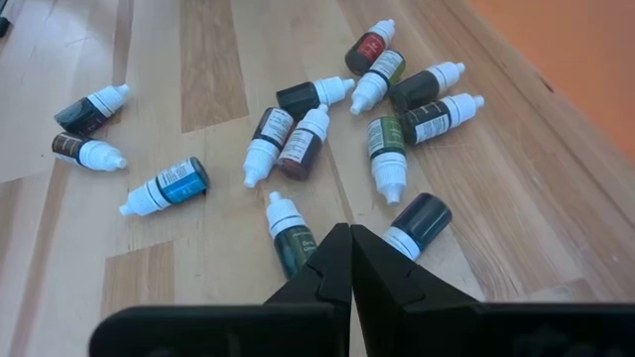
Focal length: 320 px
(1) Putting the small food coloring vial at [80, 150] and the dark vial at [299, 155] in a lunchbox without changing their sideways order in the image, on which side does the small food coloring vial at [80, 150] end up: right or left?
Solution: left
(2) From the camera's view, to catch the dark vial at [299, 155] before it topples sideways into the small food coloring vial at [80, 150], put the support on its right or left side?
Solution: left
